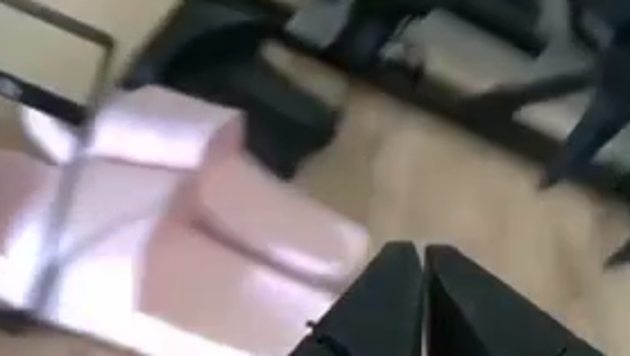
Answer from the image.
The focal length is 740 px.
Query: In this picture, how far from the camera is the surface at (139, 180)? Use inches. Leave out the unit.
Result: 17.6
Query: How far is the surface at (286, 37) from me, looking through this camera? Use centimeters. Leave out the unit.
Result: 80.8
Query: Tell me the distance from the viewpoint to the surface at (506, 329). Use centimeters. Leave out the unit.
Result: 7.6
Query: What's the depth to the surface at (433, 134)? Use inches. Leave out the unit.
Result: 30.7
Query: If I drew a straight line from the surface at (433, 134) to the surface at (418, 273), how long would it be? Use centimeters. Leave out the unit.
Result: 70.0
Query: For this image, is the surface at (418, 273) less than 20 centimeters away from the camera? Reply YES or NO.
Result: YES.
